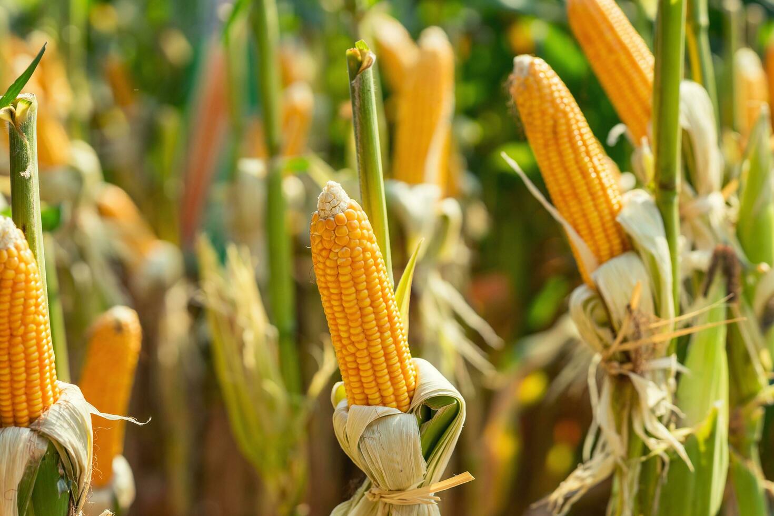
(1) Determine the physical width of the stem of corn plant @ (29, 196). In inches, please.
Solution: Roughly 0.8 in.
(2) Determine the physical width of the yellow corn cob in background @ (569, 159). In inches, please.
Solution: Roughly 2.1 in.
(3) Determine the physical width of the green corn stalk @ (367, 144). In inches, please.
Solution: Roughly 0.6 in.
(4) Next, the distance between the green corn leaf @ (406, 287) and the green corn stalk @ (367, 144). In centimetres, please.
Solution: About 11.1 cm.
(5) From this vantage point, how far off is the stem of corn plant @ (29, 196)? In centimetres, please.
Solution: Estimated at 81.1 cm.
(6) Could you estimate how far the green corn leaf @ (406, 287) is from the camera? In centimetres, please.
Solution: Roughly 87.6 cm.
